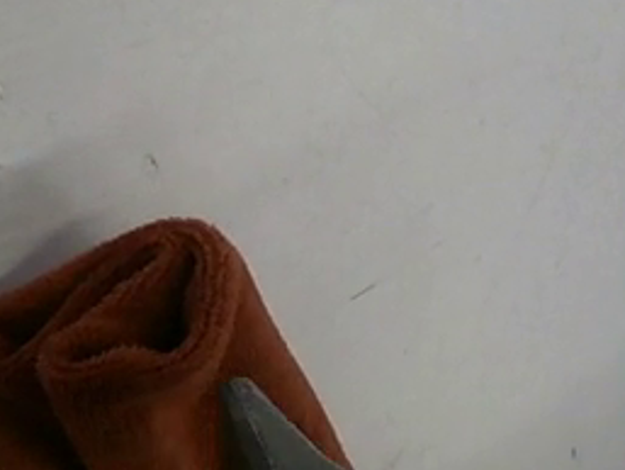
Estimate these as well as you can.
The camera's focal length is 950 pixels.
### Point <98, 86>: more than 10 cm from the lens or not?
yes

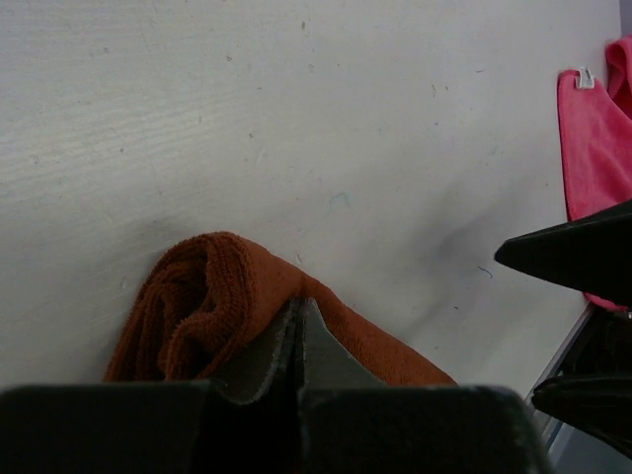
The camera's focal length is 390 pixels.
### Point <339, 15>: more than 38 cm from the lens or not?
no

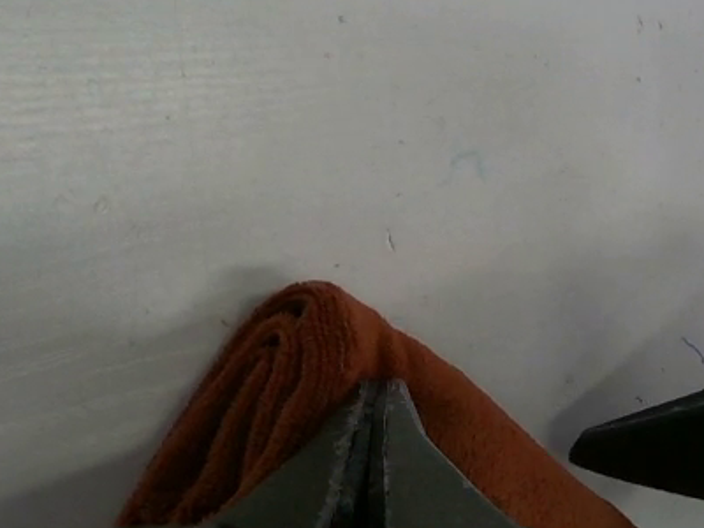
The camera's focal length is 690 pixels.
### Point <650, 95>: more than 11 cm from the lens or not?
yes

